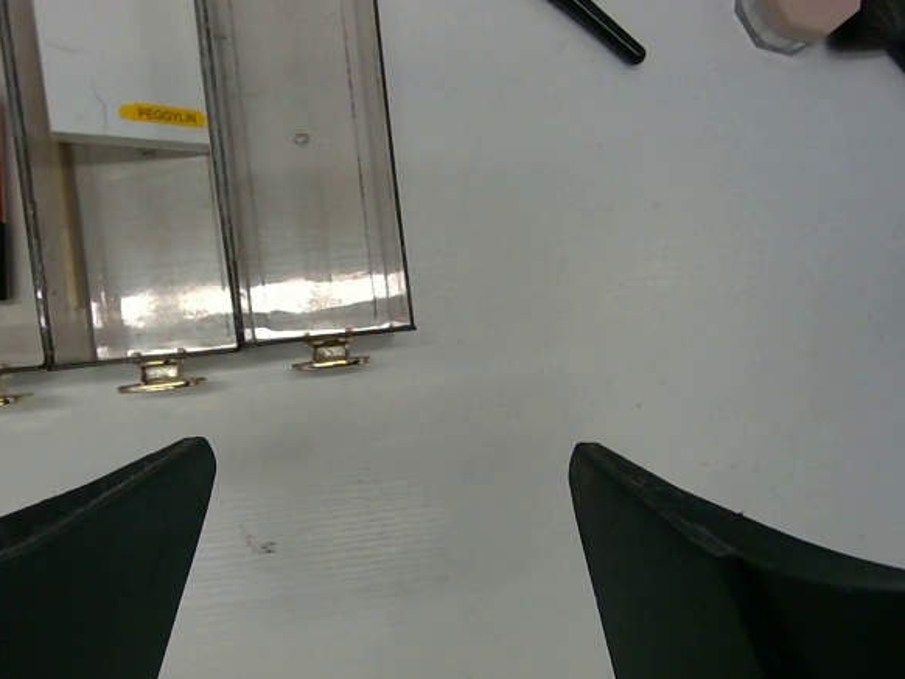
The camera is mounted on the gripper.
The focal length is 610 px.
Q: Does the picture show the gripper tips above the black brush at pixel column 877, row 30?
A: no
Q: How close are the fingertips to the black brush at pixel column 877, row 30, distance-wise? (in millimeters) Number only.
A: 434
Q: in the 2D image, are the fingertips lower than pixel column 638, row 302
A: yes
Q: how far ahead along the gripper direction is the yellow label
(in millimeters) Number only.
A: 196
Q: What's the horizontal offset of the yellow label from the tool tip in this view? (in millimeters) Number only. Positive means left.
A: 126
